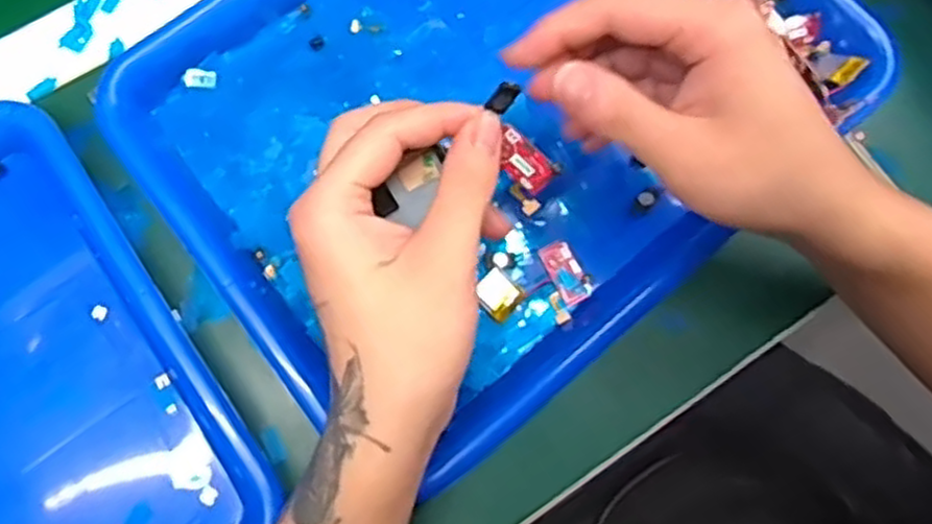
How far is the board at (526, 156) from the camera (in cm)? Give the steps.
Edges: (502, 126), (557, 174)
True span ≈ 2.8 cm
Span in pixels = √((557 - 502)² + (174 - 126)²) = 73 px
Focal length ≈ 740 px
Depth = focal length × true span / span in pixels = 740 × 2.8 / 73 = 28.4 cm
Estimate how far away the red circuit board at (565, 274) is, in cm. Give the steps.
Edges: (550, 243), (583, 302)
True span ≈ 3.2 cm
Span in pixels = √((583 - 550)² + (302 - 243)²) = 68 px
Depth = focal length × true span / span in pixels = 740 × 3.2 / 68 = 34.8 cm
